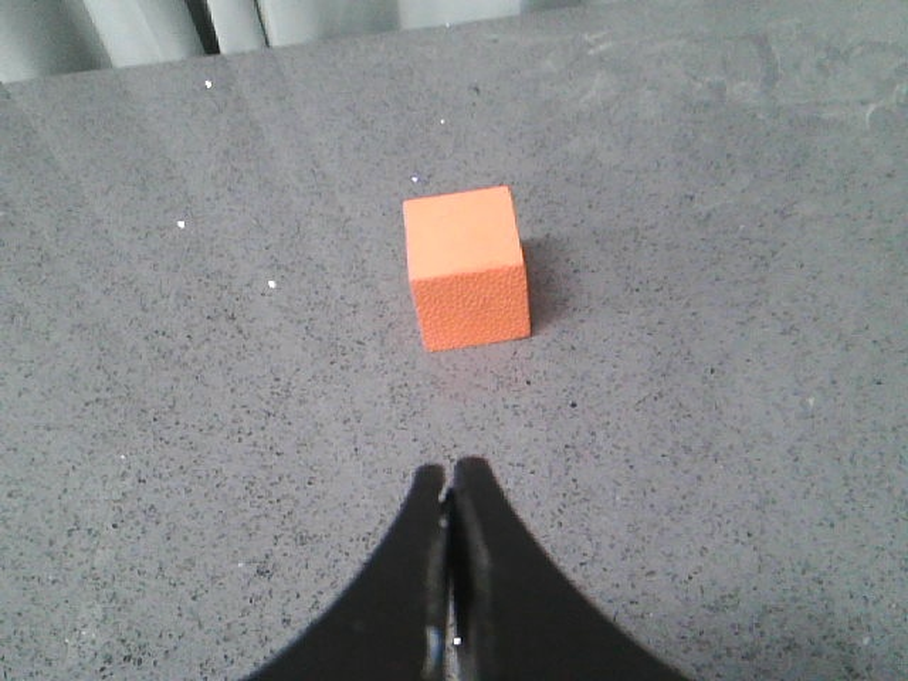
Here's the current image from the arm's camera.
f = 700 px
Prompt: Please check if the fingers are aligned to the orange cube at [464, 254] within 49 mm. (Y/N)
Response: Y

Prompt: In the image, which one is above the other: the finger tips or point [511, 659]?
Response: the finger tips

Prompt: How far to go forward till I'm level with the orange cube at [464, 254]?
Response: 24.3 cm

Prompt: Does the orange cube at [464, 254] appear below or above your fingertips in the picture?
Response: above

